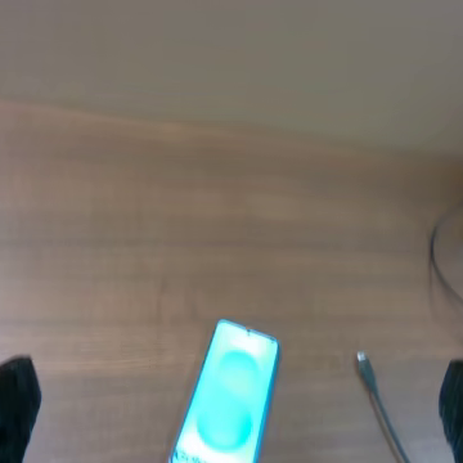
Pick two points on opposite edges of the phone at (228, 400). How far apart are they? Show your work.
True size ~ 6.9 cm
Edges: (195, 389), (266, 414)
Size in the image = sqrt((266 - 195)**2 + (414 - 389)**2) = 75 px
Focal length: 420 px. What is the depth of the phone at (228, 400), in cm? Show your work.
Distance = focal length * true size / size in the image = 420 * 6.9 / 75 = 38.6 cm
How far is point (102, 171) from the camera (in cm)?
52.7
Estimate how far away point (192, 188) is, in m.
0.550
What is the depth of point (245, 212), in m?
0.547
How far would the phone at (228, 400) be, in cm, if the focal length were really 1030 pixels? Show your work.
Distance = focal length * true size / size in the image = 1030 * 6.9 / 75 = 94.8 cm
